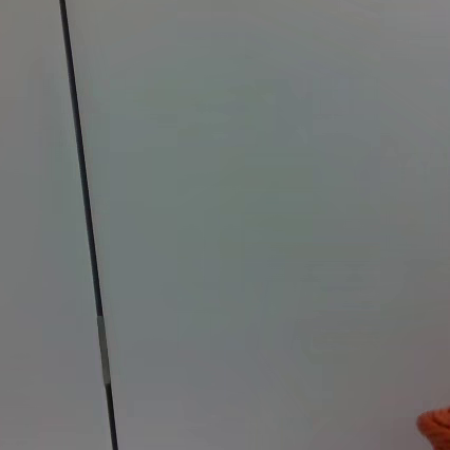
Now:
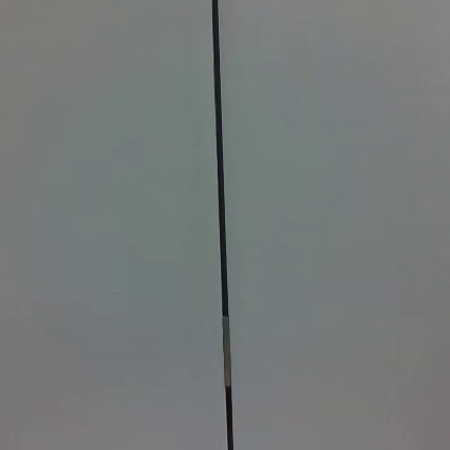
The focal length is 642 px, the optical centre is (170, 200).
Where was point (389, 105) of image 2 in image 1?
[236, 101]
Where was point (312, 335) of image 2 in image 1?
[184, 325]
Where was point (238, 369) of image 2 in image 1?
[116, 366]
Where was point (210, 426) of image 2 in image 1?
[94, 426]
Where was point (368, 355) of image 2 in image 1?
[237, 338]
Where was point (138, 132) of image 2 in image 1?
out of view
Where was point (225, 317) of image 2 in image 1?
[100, 316]
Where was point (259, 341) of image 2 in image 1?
[135, 337]
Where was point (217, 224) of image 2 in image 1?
[84, 228]
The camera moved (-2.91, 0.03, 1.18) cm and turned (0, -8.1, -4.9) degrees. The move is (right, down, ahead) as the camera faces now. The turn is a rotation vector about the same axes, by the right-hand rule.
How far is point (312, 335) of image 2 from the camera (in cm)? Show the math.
Match in image 1: (184, 325)
Lens distortion: small
Without the rotation = (184, 325) rotated by (0, 8.1, 4.9) degrees = (265, 331)
Parallax in x = 265 - 312 = -47 px
Pixels from centre = 265 - 170 = 95 px
Depth = (focal length * move right - pixels from centre * move ahead) / parallax = (642 * (-2.91) - 95 * 1.18) / (-47) = (-1868.22 - 112.1) / (-47) = -1980.32 / (-47) = 42.1 cm
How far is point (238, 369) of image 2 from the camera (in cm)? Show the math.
Match in image 1: (116, 366)
Lens distortion: small
Without the rotation = (116, 366) rotated by (0, 8.1, 4.9) degrees = (193, 364)
Parallax in x = 193 - 238 = -45 px
Pixels from centre = 193 - 170 = 23 px
Depth = (focal length * move right - pixels from centre * move ahead) / parallax = (642 * (-2.91) - 23 * 1.18) / (-45) = (-1868.22 - 27.14) / (-45) = -1895.36 / (-45) = 42.1 cm
